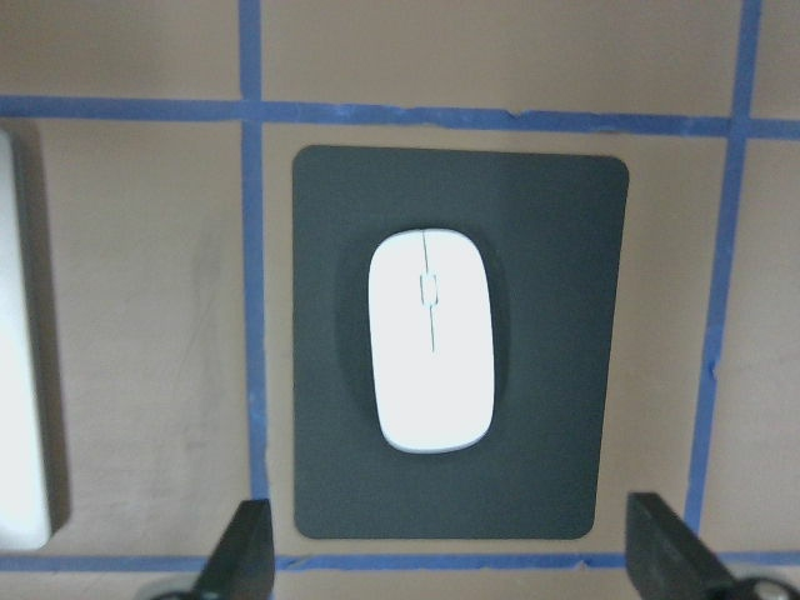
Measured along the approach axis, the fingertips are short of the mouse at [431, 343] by 12 centimetres.
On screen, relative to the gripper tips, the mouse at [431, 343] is higher.
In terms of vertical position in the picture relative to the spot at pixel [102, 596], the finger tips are further up.
